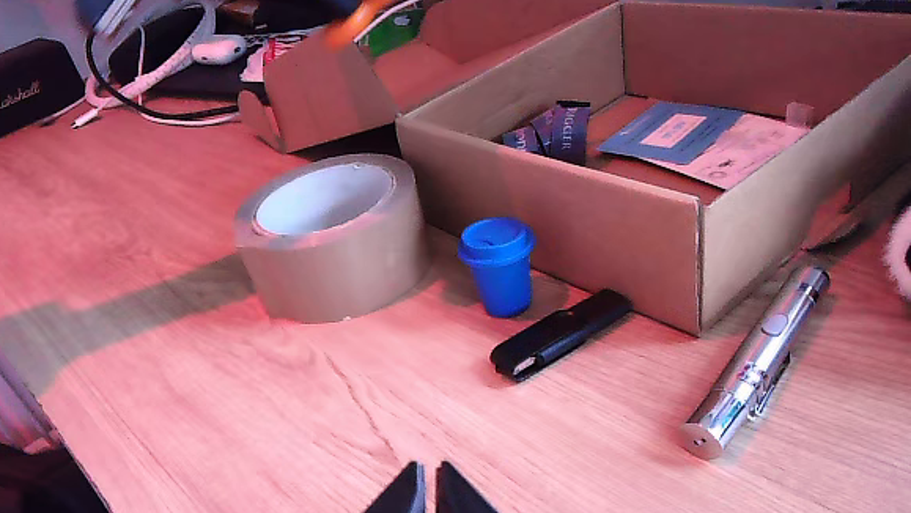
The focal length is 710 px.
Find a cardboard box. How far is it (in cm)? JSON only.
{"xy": [685, 247], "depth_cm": 29.1}
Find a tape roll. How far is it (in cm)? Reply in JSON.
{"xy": [332, 235], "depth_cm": 36.5}
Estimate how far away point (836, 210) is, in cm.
35.1
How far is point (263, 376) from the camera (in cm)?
36.8
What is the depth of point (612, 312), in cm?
33.1
